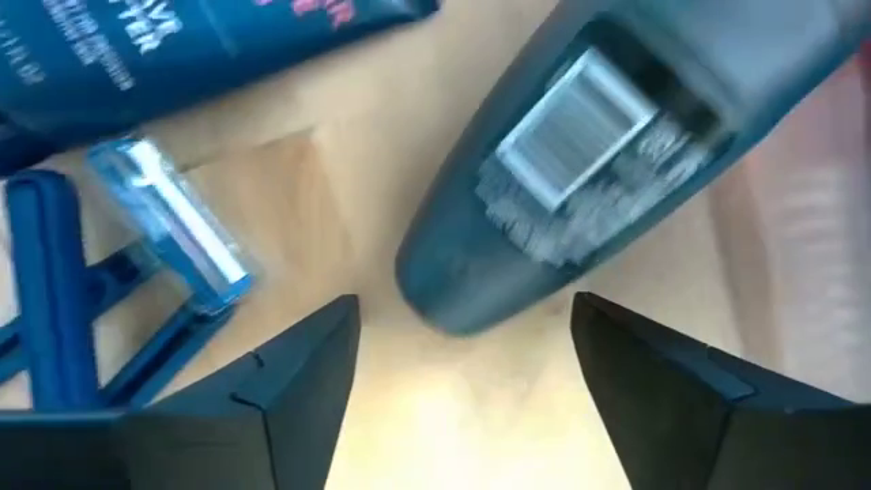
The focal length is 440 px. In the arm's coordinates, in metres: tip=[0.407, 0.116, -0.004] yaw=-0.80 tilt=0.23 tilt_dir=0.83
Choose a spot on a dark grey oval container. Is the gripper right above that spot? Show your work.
Dark grey oval container: pixel (598, 162)
Spot straight below the gripper: (477, 319)
Offset right in the image ≈ 0.017 m
Offset up in the image ≈ 0.036 m
Image right, in the arm's axes = (cos(yaw), sin(yaw)) = (cos(-0.80), sin(-0.80)) = (0.697, -0.717)
Image up, in the arm's axes = (-sin(yaw), cos(yaw)) = (0.717, 0.697)
Move = offset right × image right + offset up × image up = 0.017 × (0.697, -0.717) + 0.036 × (0.717, 0.697) = (0.038, 0.013) m
New position = tip + move = (0.407, 0.116) + (0.038, 0.013) = (0.445, 0.129) m
Distance to move = √(0.038² + 0.013²) = 0.040 m
Lined up (within 0.02 m)? 0.040 ≥ 0.02, so no
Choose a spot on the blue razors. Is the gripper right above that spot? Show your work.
Blue razors: pixel (123, 272)
Spot straight below the gripper: (477, 319)
Offset right in the image ≈ -0.083 m
Offset up in the image ≈ 0.011 m
Image right, in the arm's axes = (cos(yaw), sin(yaw)) = (cos(-0.80), sin(-0.80)) = (0.697, -0.717)
Image up, in the arm's axes = (-sin(yaw), cos(yaw)) = (0.717, 0.697)
Move = offset right × image right + offset up × image up = -0.083 × (0.697, -0.717) + 0.011 × (0.717, 0.697) = (-0.050, 0.067) m
New position = tip + move = (0.407, 0.116) + (-0.050, 0.067) = (0.357, 0.183) m
Distance to move = √((-0.050)² + 0.067²) = 0.084 m
Lined up (within 0.02 m)? 0.084 ≥ 0.02, so no
